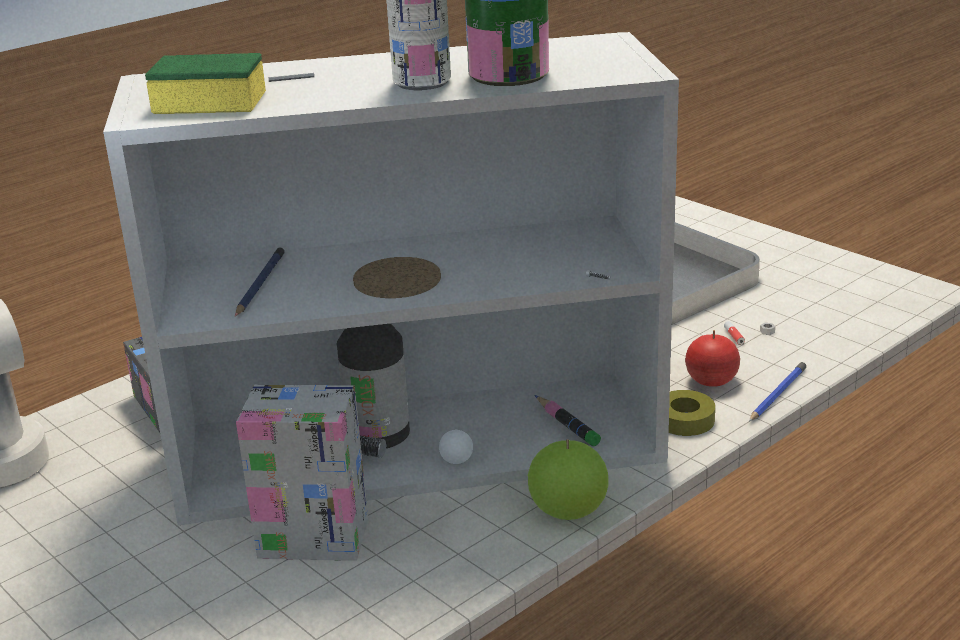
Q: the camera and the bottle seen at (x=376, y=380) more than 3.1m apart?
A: no
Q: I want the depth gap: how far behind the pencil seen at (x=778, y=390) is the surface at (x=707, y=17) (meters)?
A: 4.14m
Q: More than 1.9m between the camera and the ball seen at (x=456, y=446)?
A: no
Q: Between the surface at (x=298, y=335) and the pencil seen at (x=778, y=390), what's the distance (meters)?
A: 0.53m
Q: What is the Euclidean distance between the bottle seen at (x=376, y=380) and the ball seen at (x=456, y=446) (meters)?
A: 0.11m
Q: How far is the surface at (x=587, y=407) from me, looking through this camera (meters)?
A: 1.39m
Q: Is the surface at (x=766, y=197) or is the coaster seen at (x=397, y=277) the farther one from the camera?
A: the surface at (x=766, y=197)
